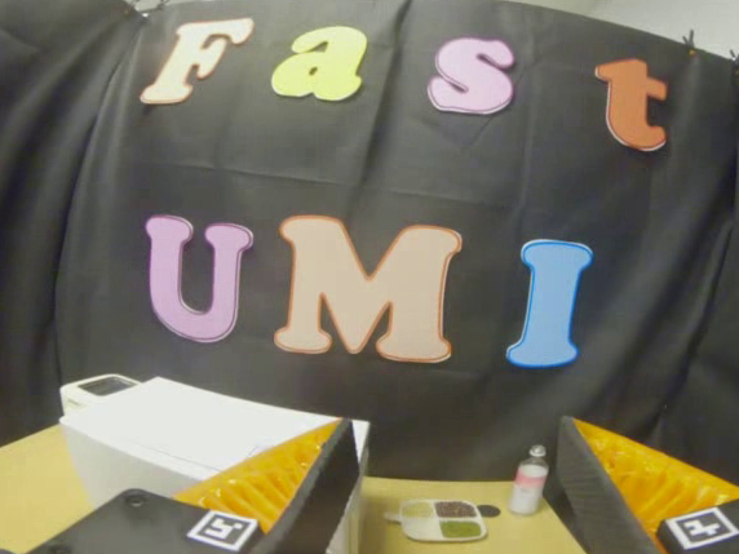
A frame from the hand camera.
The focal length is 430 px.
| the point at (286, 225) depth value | 33.7 inches |
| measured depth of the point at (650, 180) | 30.4 inches |
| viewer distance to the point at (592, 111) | 30.4 inches |
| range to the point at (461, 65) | 31.6 inches |
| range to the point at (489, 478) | 33.4 inches |
